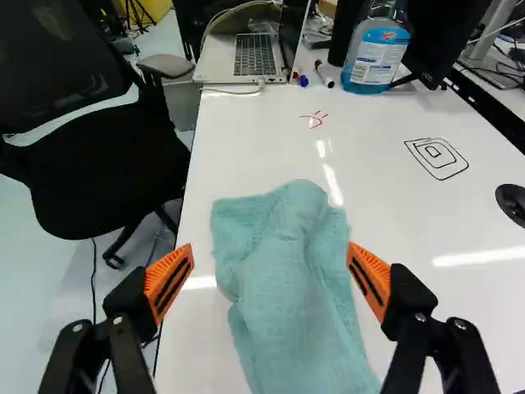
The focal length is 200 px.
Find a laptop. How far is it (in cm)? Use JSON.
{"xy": [245, 57], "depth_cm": 52.4}
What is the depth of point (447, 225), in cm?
26.4
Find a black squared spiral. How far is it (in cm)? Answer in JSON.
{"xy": [436, 158], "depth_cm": 33.4}
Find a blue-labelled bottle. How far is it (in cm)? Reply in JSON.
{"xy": [376, 50], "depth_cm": 37.7}
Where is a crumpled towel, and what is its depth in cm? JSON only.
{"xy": [287, 271], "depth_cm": 17.3}
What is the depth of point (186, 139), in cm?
154.2
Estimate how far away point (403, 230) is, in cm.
26.0
